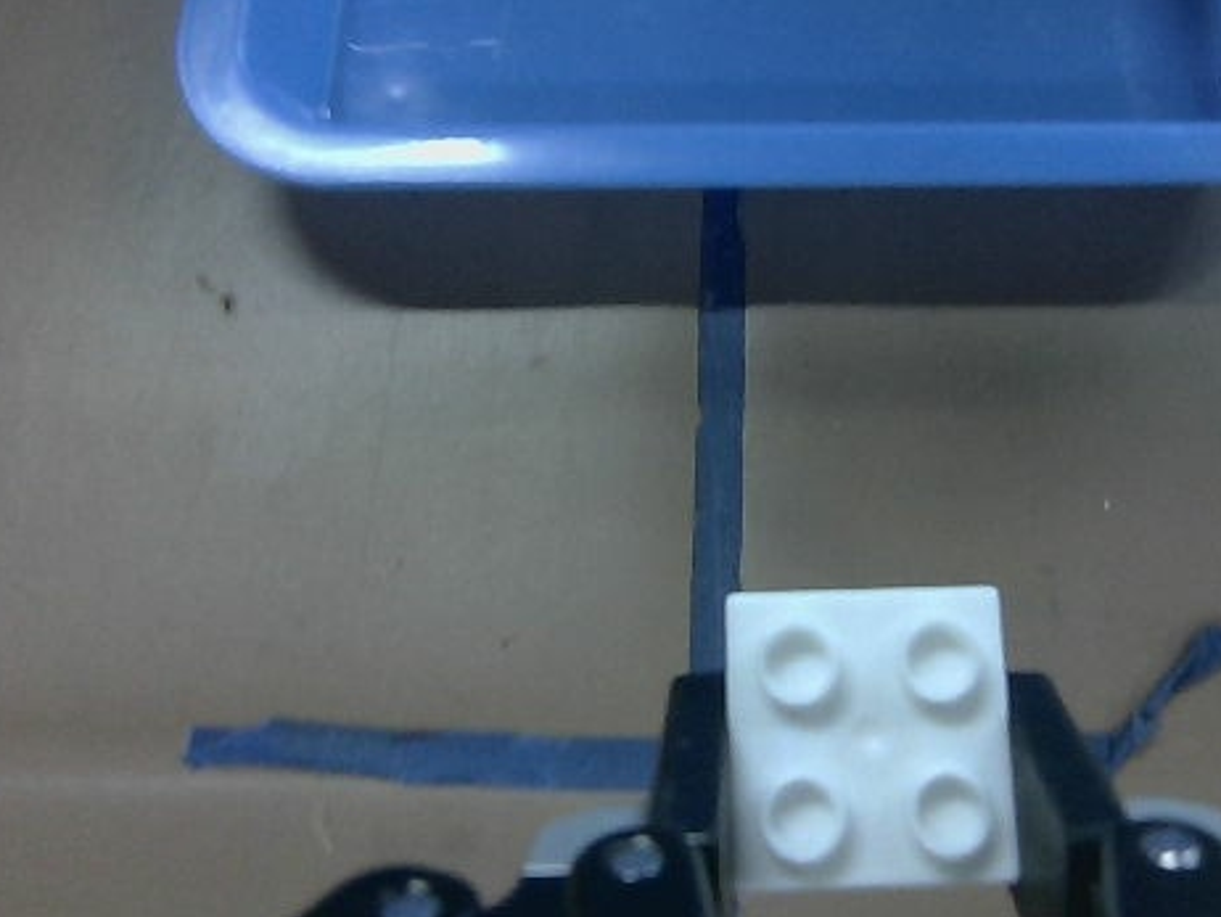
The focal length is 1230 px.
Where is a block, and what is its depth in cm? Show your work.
Pixel: (862, 693)
Edges: (866, 589), (874, 885)
Size in the image = √((874 - 866)² + (885 - 589)²) = 296 px
Physical size ≈ 3.2 cm
Depth = focal length × physical size / size in the image = 1230 × 3.2 / 296 = 13.3 cm
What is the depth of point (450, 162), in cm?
24.9
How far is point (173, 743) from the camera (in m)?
0.239
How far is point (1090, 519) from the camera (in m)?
0.259
